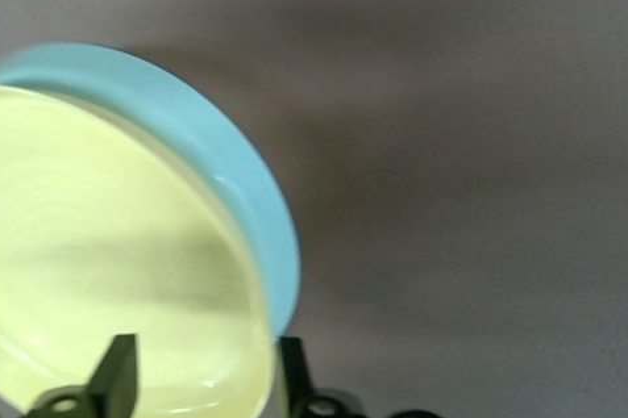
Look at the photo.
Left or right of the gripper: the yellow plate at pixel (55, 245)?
left
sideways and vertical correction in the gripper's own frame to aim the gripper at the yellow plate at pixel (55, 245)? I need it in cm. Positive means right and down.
-6.8, -2.6
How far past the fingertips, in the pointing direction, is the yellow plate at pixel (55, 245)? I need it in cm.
5.6
